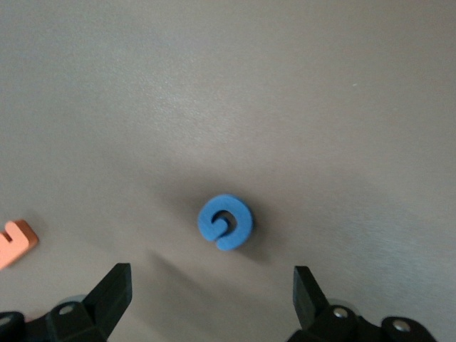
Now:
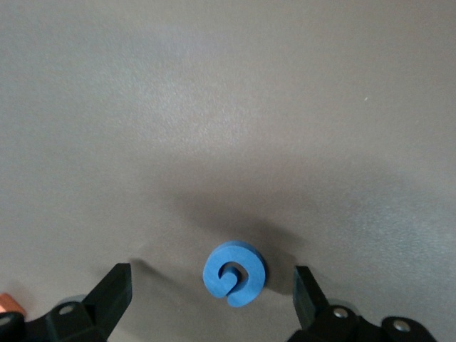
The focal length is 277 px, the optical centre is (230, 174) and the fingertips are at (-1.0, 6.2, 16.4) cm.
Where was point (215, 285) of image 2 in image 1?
[207, 229]
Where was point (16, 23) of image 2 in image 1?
out of view
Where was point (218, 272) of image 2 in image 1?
[211, 219]
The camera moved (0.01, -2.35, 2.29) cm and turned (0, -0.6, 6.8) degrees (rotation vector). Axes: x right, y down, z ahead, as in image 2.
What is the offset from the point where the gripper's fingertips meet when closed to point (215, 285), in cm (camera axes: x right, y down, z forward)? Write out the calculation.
Match in image 1: (207, 229)
Lens distortion: small
With the camera's turn undone = (207, 229) rotated by (0, 0.6, -6.8) degrees = (217, 231)
Shift in y = 231 - 285 = -54 px
Pixels from centre = 231 - 174 = 57 px
Depth = (focal length * move down - pixels from centre * move ahead) / shift = (277 * (-2.35) - 57 * 2.29) / (-54) = (-650.95 - 130.53) / (-54) = -781.48 / (-54) = 14.5 cm
Right of the camera = (x - centre x) * depth / focal length = (215 - 230) * 14.5 / 277 = -0.8 cm
Down from the camera = (y - centre y) * depth / focal length = (285 - 174) * 14.5 / 277 = 5.8 cm
From the fingertips = (right, down, depth) - fingertips = (-0.8, 5.8, 14.5) - (-1.0, 6.2, 16.4) = (0.2, -0.4, -1.9) cm
Between the fingers? yes
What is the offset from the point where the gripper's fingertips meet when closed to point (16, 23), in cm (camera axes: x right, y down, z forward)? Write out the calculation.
Match in image 1: out of view, so can't triangulate
Depth ≈ 14.7 cm
Right of the camera = (x - centre x) * depth / focal length = (16 - 230) * 14.7 / 277 = -11.4 cm
Down from the camera = (y - centre y) * depth / focal length = (23 - 174) * 14.7 / 277 = -8.0 cm
From the fingertips = (right, down, depth) - fingertips = (-11.4, -8.0, 14.7) - (-1.0, 6.2, 16.4) = (-10.4, -14.2, -1.7) cm
Between the fingers? no
